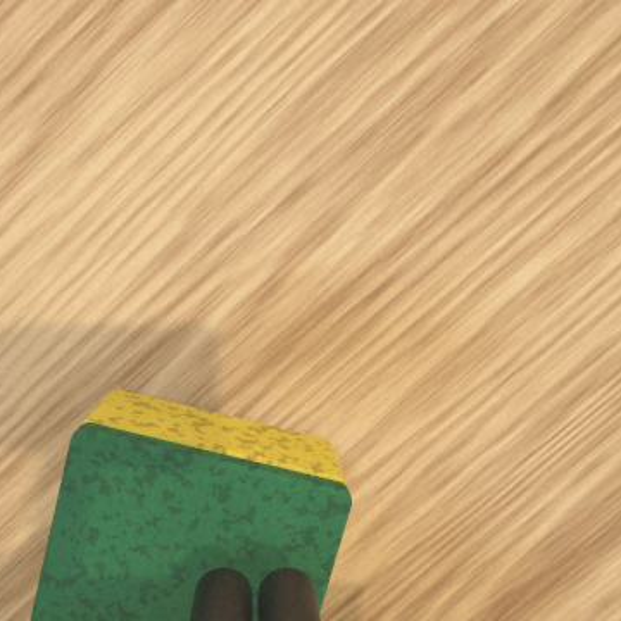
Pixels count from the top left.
(1) How far from the camera would you say pixel (176, 64) is? I need it in inches. Digits only.
Solution: 5.9
(2) What distance along the pointing axis separates the jaws from the sponge? I need it in inches. Digits only.
Solution: 0.7
(3) how much distance between gripper fingers and pixel (404, 200)
I need it in inches. Digits only.
Solution: 4.1
(4) left or right of the gripper, the sponge?
Solution: left
(5) sideways and vertical correction to aim the gripper at pixel (176, 64)? I need it in inches.
Solution: left: 0.8, up: 4.6
